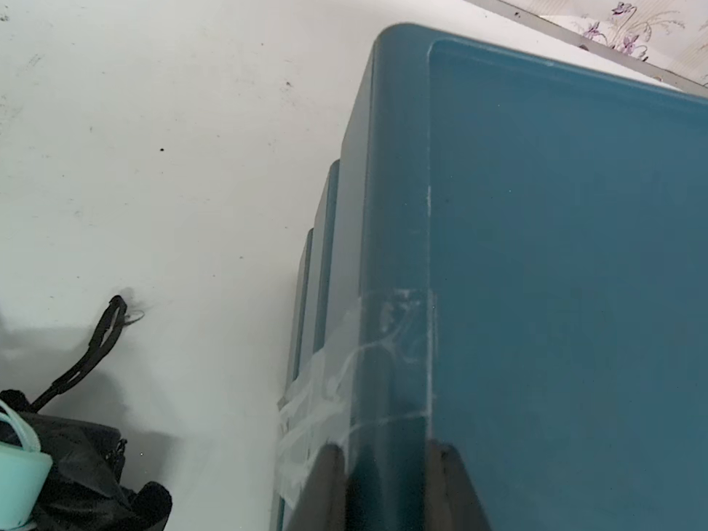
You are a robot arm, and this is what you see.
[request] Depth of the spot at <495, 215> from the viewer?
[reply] I'd estimate 13.1 centimetres.
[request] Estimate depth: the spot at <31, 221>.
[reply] About 30.1 centimetres.
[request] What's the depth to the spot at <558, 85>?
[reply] Approximately 14.8 centimetres.
